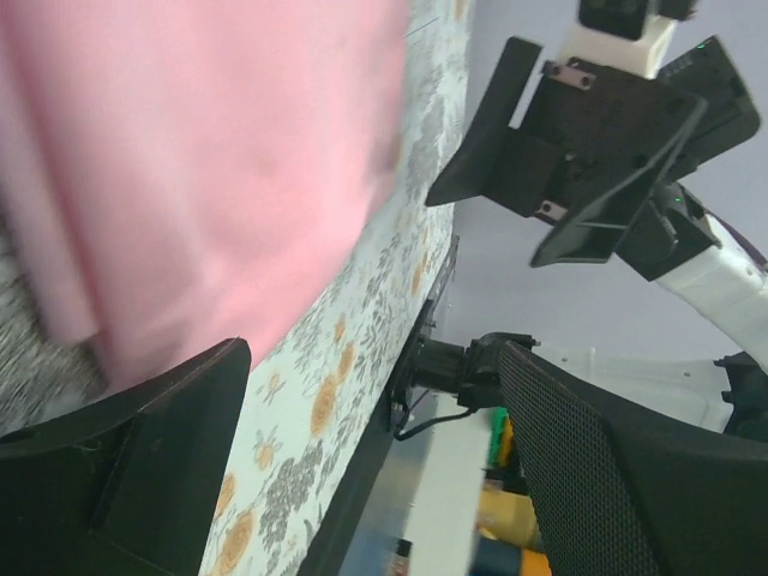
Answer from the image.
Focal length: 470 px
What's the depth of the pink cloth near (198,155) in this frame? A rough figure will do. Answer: 128mm
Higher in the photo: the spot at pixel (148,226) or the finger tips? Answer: the spot at pixel (148,226)
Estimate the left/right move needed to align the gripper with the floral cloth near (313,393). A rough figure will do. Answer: 38mm left
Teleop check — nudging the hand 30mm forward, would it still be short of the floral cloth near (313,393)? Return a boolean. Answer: true
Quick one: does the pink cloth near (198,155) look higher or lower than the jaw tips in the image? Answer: higher
